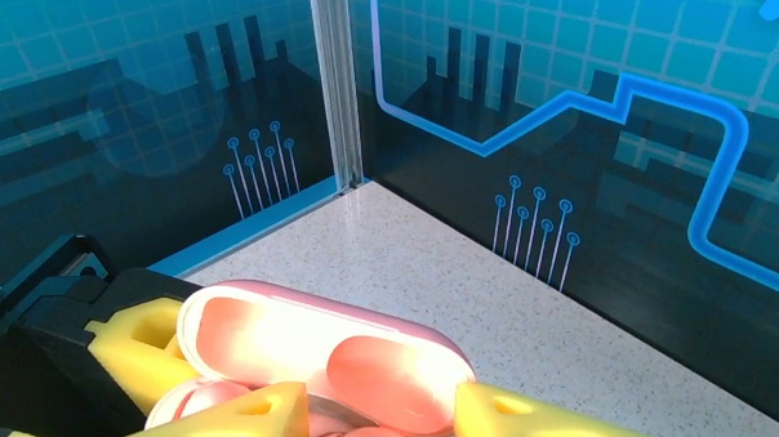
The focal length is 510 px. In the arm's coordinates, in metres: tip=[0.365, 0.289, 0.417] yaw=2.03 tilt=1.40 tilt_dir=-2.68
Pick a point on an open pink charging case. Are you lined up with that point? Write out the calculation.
Open pink charging case: at (320, 349)
Going straight down, the gripper lands at: (381, 409)
Gap right in the image ≈ -0.011 m
Gap up in the image ≈ 0.009 m
Image right, in the arm's axes = (cos(yaw), sin(yaw)) = (cos(2.03), sin(2.03)) = (-0.443, 0.896)
Image up, in the arm's axes = (-sin(yaw), cos(yaw)) = (-0.896, -0.443)
Move = gap right · image right + gap up · image up = -0.011 · (-0.443, 0.896) + 0.009 · (-0.896, -0.443) = (-0.003, -0.014) m
Target = tip + move = (0.365, 0.289) + (-0.003, -0.014) = (0.362, 0.275) m
Length of the move = √((-0.003)² + (-0.014)²) = 0.014 m
Lined up (within 0.02 m)? 0.014 < 0.02, so yes
